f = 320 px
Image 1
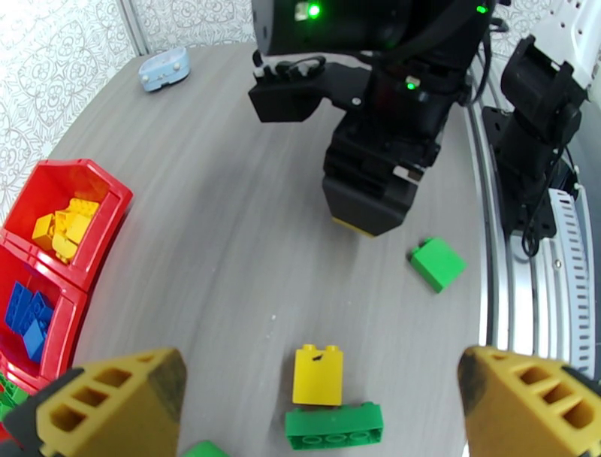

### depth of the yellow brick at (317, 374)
18.9 cm

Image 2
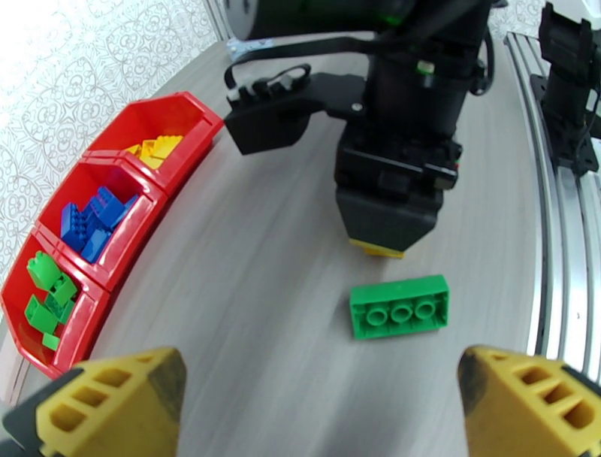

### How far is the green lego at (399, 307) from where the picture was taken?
18.7 cm

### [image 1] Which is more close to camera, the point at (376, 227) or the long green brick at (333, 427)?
The long green brick at (333, 427)

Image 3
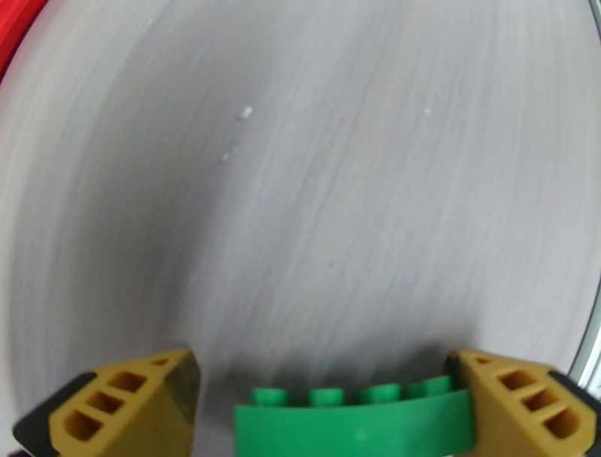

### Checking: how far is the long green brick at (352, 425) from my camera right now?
6.2 cm

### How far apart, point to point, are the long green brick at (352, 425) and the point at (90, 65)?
16.8 cm

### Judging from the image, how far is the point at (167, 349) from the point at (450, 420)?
9.3 cm

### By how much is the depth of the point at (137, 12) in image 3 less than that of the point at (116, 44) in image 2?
38.3 cm

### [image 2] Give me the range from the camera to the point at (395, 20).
9.7 cm

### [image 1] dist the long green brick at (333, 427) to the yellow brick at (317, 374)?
3.9 cm

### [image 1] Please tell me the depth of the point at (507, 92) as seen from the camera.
23.3 cm

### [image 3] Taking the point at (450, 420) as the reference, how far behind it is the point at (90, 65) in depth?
3.7 cm

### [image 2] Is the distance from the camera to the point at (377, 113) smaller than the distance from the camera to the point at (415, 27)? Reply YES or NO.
NO

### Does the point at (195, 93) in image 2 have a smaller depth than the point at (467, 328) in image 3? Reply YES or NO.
NO

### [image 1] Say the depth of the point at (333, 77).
19.7 cm

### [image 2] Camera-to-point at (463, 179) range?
27.0 cm

